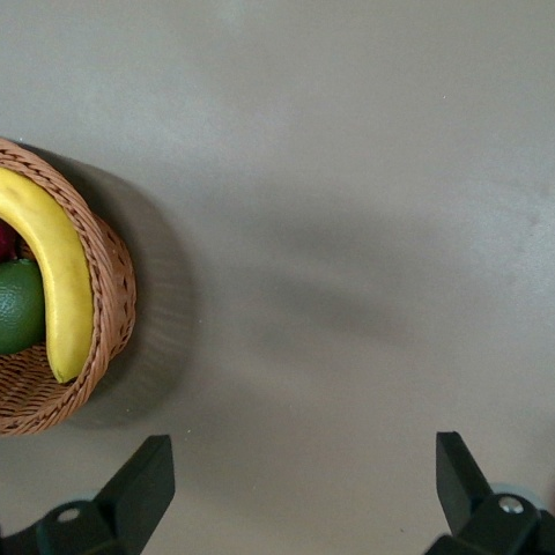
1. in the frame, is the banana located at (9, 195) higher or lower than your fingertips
In the frame, the banana located at (9, 195) appears higher than the fingertips.
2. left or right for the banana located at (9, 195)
Left, I think.
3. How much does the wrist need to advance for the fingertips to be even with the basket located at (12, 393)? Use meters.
Roughly 0.235 m ahead of the tips.
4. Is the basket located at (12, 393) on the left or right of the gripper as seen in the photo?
Confirmed: left.
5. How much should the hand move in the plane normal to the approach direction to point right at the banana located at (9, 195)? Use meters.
Move the gripper 0.239 m left and 0.103 m up.
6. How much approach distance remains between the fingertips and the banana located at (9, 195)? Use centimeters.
About 19.5 cm, forward only.
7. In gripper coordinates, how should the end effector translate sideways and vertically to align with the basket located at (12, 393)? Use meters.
Move 0.280 m left and 0.071 m down.
